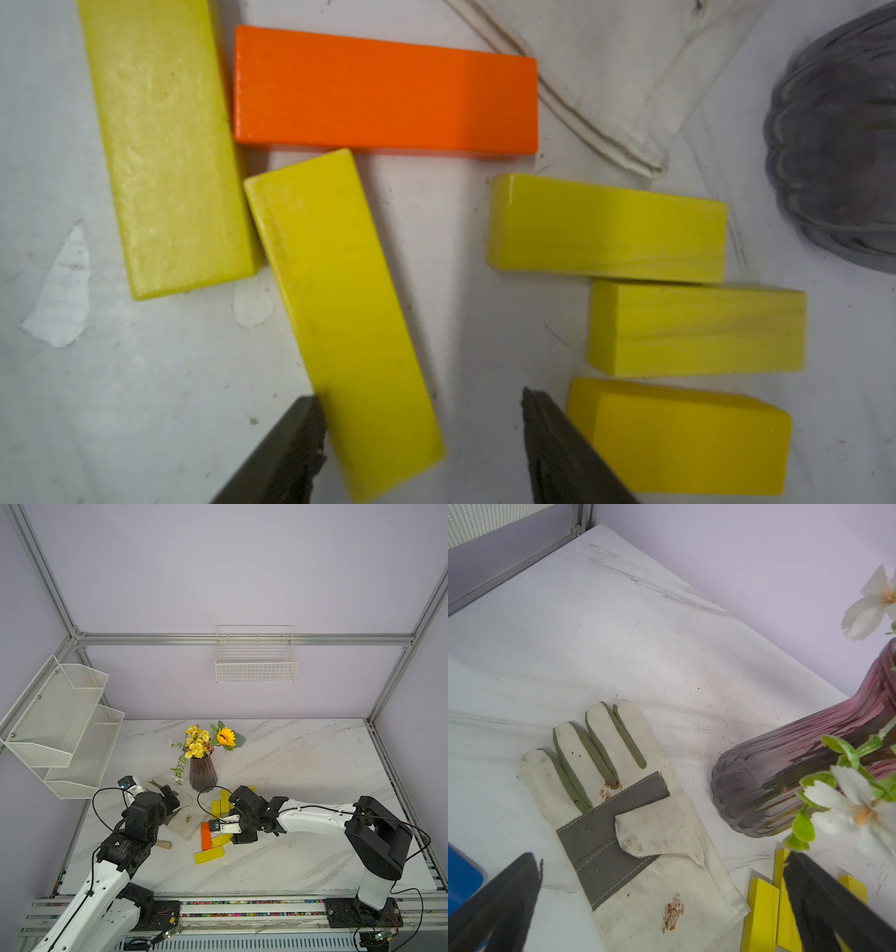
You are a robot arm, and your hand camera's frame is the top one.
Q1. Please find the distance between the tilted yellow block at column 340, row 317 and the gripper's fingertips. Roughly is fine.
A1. approx. 0.03 meters

